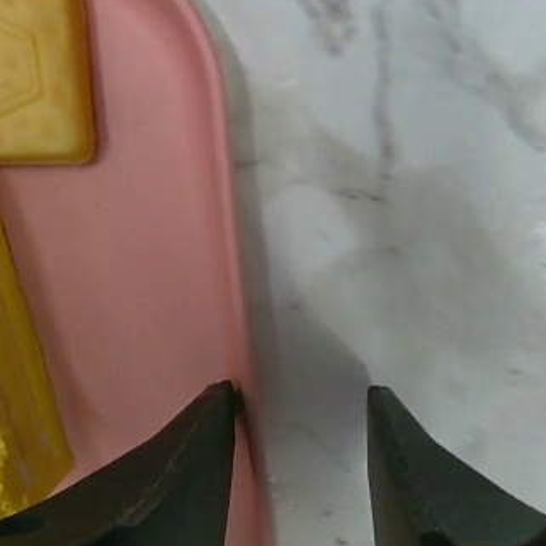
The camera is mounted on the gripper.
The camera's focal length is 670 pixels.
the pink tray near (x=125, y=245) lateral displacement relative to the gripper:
Left 0.038 m.
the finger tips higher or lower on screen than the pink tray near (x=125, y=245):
Lower.
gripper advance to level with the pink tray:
0.023 m.
